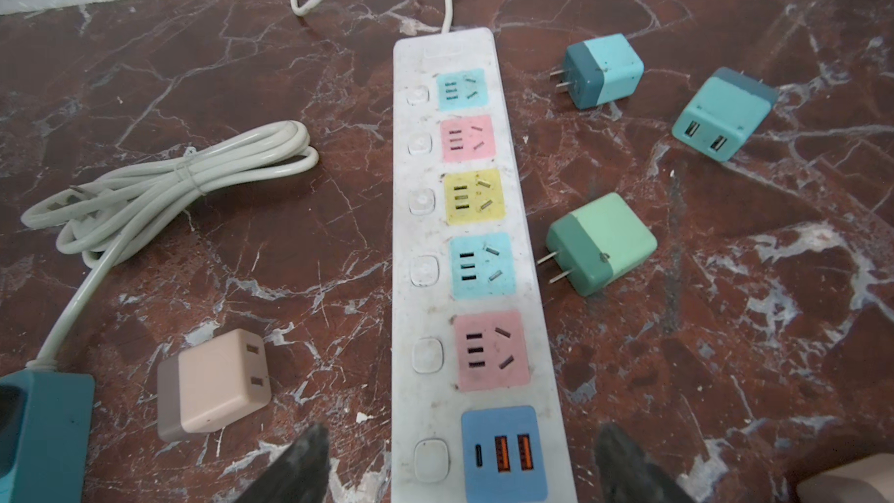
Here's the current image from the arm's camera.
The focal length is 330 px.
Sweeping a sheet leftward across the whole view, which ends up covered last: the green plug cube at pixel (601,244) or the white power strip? the white power strip
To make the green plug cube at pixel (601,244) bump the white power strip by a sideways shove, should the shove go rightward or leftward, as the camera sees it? leftward
